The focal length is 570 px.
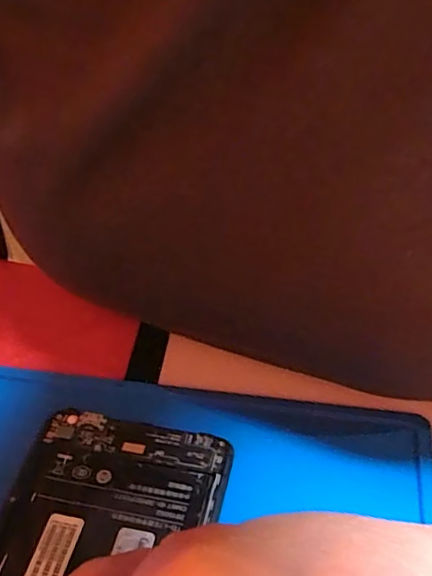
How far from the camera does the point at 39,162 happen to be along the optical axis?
21.7 centimetres

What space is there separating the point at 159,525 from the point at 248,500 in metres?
0.037

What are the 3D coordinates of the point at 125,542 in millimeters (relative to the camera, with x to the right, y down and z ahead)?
(-30, 83, 175)

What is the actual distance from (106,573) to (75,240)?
0.144 meters

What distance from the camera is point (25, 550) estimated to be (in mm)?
174

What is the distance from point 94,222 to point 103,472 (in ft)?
0.324

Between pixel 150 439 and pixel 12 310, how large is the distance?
0.108 meters

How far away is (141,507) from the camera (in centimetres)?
18.5

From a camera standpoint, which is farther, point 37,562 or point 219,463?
point 219,463

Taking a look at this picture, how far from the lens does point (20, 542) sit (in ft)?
0.576

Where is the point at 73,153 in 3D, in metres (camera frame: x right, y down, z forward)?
(-0.052, -0.047, 0.216)

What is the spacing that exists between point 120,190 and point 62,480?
110 mm

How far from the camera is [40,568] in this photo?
0.551ft

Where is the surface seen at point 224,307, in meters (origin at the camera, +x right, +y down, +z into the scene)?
(0.003, 0.009, 0.248)

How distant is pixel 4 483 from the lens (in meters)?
0.198

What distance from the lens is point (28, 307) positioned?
27.3 cm

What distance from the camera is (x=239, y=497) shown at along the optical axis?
0.201 metres

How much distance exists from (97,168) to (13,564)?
143 mm

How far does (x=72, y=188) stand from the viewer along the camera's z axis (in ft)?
0.736
